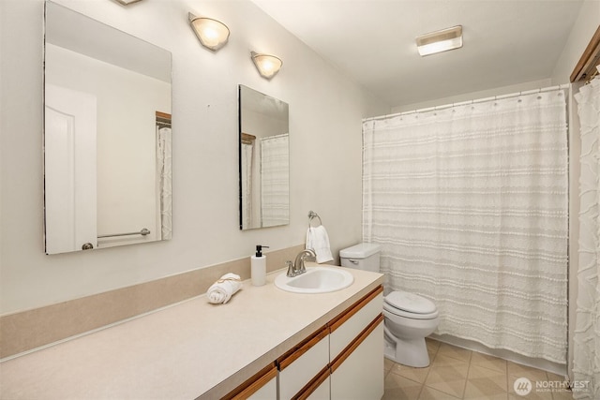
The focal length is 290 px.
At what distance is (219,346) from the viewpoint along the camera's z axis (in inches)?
35.0

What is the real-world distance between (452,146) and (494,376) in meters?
1.75

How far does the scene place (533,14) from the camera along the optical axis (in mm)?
1770

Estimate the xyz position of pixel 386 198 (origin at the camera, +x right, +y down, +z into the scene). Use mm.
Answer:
(826, -18, 2719)

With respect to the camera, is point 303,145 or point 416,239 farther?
point 416,239

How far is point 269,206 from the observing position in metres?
1.74

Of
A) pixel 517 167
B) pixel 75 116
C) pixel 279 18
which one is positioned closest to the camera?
pixel 75 116

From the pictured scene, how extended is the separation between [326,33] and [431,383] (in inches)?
99.4

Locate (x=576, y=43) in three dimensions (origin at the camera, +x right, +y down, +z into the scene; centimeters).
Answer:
(178, -101, 184)

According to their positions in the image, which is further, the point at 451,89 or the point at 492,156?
the point at 451,89

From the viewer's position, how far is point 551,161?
2.00 m

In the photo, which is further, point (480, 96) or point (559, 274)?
point (480, 96)

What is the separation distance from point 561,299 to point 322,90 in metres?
2.28

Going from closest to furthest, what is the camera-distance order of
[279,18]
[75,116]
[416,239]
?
[75,116], [279,18], [416,239]

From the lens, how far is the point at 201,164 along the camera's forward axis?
1.36 m

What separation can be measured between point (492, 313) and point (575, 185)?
3.59 feet

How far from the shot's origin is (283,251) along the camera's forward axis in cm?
183

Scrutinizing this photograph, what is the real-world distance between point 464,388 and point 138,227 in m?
2.24

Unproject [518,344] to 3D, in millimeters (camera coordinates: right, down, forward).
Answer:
(1654, 1091, 2156)

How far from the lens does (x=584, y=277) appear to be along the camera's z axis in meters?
1.68

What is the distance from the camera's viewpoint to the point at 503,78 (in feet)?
8.95

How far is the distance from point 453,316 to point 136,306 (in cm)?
240

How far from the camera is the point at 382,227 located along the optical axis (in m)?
2.74
